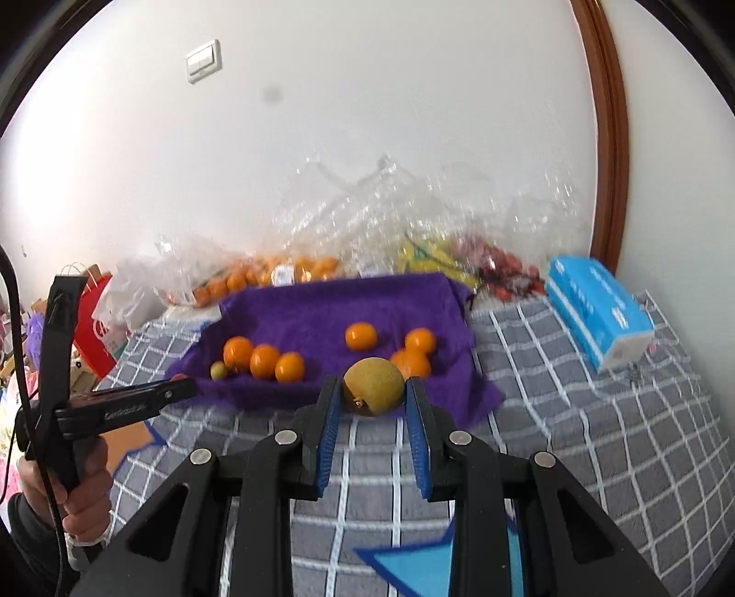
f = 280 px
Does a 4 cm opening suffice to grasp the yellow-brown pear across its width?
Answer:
Yes
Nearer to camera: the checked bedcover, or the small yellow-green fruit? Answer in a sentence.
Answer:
Out of the checked bedcover and the small yellow-green fruit, closest to the camera is the checked bedcover.
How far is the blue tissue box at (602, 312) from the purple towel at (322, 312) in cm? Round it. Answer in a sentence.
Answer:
The vector from the blue tissue box to the purple towel has a length of 37 cm.
